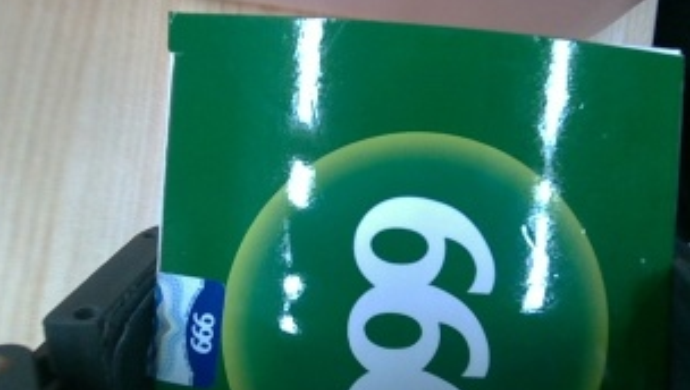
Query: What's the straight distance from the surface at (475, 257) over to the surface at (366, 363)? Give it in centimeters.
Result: 2.2 centimeters
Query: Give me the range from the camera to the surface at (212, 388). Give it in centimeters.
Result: 7.0 centimeters
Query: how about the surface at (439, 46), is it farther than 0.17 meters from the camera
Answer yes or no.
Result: no
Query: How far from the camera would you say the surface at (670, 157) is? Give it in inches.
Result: 2.8 inches
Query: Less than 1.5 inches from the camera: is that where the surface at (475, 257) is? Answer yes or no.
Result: no
